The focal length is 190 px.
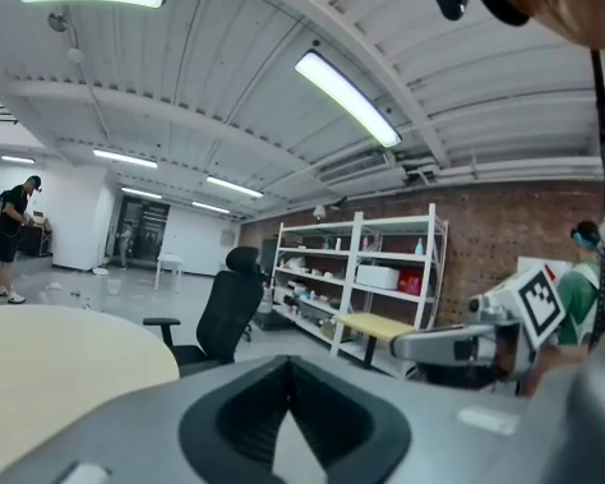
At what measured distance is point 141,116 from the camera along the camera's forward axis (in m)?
1.926

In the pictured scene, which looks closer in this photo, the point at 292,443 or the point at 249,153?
the point at 292,443

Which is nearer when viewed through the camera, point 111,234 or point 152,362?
point 152,362

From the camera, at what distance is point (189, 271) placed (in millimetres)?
5013

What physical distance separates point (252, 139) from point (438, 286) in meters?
3.003

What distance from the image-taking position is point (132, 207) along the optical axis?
4.337 meters

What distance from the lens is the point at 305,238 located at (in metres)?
4.182

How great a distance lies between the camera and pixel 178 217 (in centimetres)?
485.1

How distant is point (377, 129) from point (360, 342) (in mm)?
2545

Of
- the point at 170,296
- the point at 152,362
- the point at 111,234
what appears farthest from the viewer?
the point at 111,234

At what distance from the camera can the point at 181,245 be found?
193.06 inches

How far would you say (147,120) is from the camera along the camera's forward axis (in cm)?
202.7

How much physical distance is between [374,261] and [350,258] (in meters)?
0.480

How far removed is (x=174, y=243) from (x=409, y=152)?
5.729m

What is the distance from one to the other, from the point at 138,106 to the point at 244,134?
1.386 m

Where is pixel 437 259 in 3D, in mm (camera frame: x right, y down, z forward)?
(1445, 161, 1869)

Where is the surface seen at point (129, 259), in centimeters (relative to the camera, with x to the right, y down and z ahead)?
(-493.1, 39.6, 425.8)

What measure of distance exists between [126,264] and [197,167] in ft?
11.923

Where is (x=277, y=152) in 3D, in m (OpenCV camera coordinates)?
(-0.349, -1.338, 2.757)

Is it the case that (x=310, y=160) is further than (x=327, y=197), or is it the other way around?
(x=327, y=197)

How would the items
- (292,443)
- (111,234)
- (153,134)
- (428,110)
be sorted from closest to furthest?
1. (292,443)
2. (428,110)
3. (153,134)
4. (111,234)

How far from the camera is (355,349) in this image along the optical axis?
2.176 metres

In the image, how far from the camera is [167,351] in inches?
19.62
